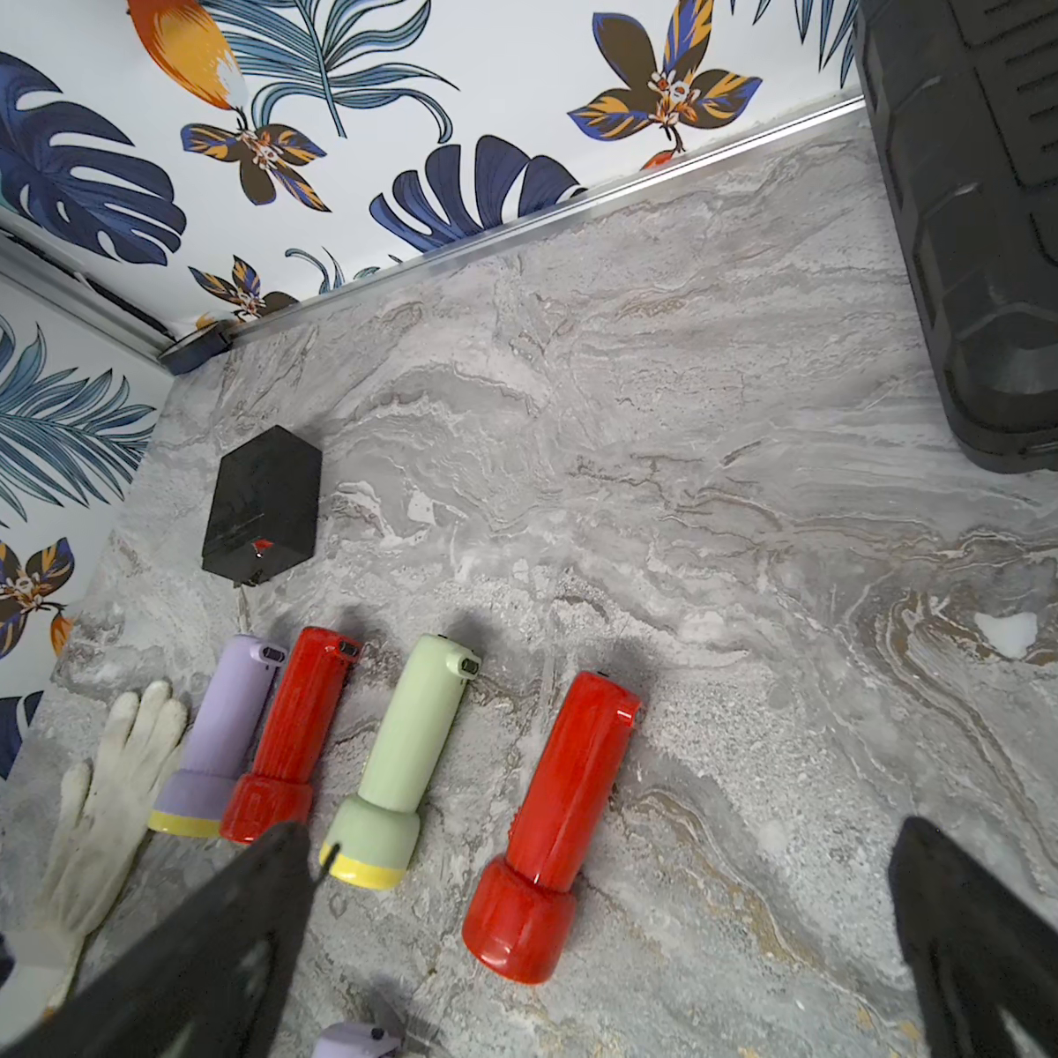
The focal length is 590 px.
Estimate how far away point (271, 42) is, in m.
0.437
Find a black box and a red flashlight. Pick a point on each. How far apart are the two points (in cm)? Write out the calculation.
Black box: pixel (264, 516), depth ≈ 44.2 cm
Red flashlight: pixel (517, 923), depth ≈ 25.1 cm
Gap across the image ≈ 27.1 cm
Depth gap = 44.2 - 25.1 = 19.1 cm
Straight-line distance = √(gap across the image² + depth gap²) = √(27.1² + 19.1²) = 33.2 cm
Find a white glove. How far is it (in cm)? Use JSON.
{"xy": [99, 828], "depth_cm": 45.8}
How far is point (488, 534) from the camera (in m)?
0.395
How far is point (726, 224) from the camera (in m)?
0.399
